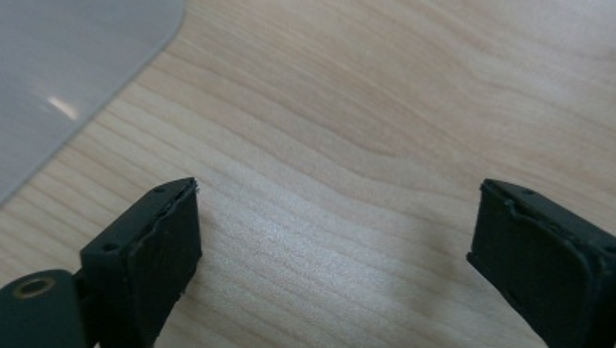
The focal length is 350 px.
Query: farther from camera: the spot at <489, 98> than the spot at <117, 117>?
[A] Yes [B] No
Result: A
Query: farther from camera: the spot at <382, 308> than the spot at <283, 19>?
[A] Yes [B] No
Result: B
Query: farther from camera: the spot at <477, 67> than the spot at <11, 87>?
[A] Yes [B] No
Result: A
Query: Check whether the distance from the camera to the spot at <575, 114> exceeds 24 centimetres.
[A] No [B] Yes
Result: A
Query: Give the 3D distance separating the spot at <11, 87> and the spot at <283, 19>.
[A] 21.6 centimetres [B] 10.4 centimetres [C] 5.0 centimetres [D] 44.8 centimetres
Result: B
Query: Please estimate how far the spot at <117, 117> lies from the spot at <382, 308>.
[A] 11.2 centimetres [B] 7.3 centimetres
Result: A
